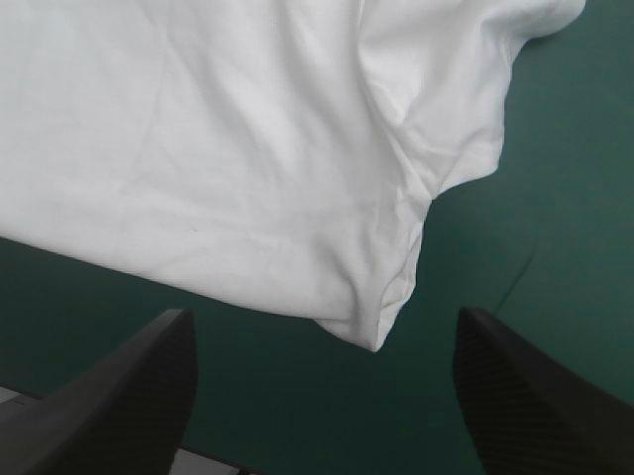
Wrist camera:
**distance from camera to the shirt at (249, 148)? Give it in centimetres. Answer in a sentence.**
From the viewpoint of this photo, the shirt at (249, 148) is 23.9 centimetres away.

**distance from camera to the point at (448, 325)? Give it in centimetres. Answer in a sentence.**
From the viewpoint of this photo, the point at (448, 325) is 23.8 centimetres away.

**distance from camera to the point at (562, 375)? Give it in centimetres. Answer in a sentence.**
From the viewpoint of this photo, the point at (562, 375) is 8.7 centimetres away.

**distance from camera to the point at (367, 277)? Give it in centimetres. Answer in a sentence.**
From the viewpoint of this photo, the point at (367, 277) is 22.0 centimetres away.

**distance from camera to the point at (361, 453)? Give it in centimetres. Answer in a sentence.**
From the viewpoint of this photo, the point at (361, 453) is 25.1 centimetres away.

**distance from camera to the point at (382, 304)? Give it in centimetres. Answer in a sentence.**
From the viewpoint of this photo, the point at (382, 304) is 23.5 centimetres away.

